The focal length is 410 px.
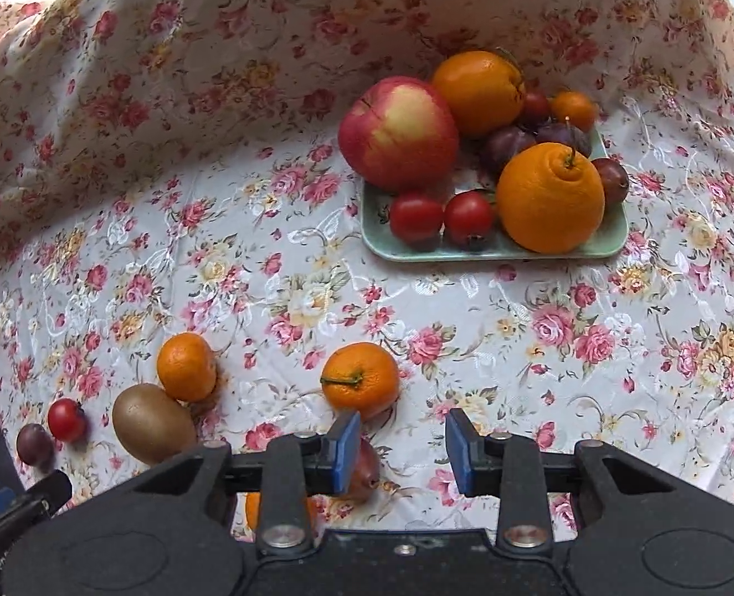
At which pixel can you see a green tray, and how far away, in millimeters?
[496,252], 254 millimeters

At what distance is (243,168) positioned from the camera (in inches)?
12.33

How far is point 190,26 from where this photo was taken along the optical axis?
0.227 metres

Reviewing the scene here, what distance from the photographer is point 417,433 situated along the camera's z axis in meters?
0.228

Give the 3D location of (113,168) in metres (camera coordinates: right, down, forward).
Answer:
(-0.246, -0.125, 0.330)

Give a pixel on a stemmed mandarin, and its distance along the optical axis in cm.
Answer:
(360, 380), 21.3 cm

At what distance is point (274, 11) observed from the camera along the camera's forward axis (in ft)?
0.754

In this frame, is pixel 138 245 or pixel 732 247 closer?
pixel 732 247

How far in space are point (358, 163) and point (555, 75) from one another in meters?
0.186

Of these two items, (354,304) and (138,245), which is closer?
(354,304)

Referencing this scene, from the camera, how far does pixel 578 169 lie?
7.78 inches

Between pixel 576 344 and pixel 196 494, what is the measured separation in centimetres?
23.1

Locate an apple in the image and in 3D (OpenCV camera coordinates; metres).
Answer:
(399, 133), at (0.017, -0.093, 0.220)

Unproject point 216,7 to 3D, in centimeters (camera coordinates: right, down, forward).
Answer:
(-11.0, -20.2, 22.2)

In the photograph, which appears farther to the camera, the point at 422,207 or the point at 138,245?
the point at 138,245

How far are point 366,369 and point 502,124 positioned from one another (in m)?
0.187

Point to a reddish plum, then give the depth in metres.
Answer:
[367, 471], 0.200 metres

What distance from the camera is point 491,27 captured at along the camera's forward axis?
9.74 inches

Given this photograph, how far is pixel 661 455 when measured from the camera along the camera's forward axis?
198 millimetres

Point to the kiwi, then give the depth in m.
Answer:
[154, 422], 0.210 m

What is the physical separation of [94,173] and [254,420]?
29.3cm

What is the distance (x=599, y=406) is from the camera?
0.709 ft

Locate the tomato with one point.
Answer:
(67, 420)
